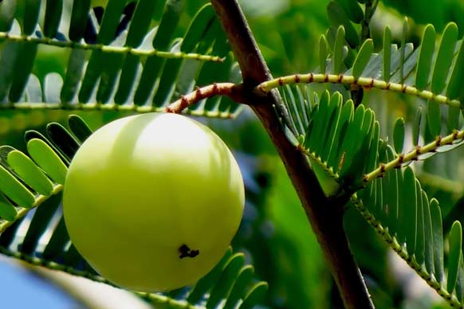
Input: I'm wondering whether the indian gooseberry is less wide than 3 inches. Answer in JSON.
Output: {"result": true}
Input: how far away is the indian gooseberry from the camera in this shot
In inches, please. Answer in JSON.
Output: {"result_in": 9.0}
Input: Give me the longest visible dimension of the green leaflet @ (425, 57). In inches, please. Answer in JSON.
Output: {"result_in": 0.4}
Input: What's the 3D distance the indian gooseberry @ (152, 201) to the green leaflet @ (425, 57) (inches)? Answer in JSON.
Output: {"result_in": 2.2}
